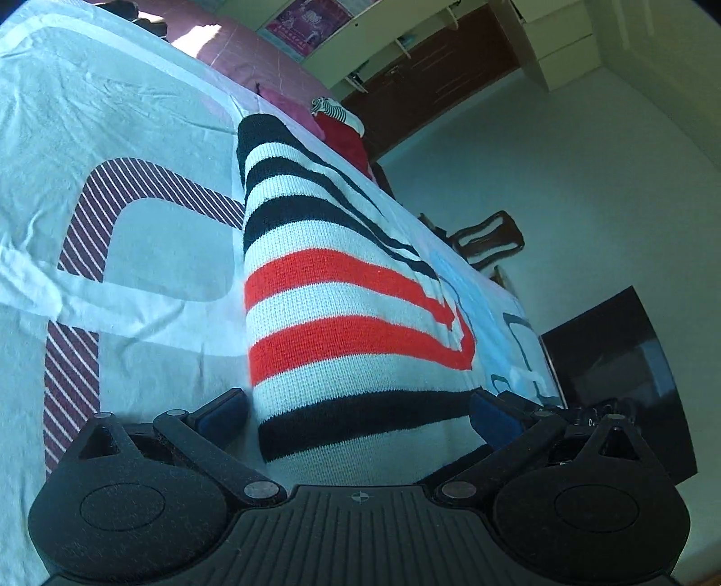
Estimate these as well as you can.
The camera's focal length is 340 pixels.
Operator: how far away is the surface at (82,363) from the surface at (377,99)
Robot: Roughly 132.3 in
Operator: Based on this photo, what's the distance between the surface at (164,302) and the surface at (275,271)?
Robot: Roughly 2.1 in
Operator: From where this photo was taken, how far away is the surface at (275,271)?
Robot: Roughly 5.8 in
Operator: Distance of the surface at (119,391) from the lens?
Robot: Roughly 3.9 in
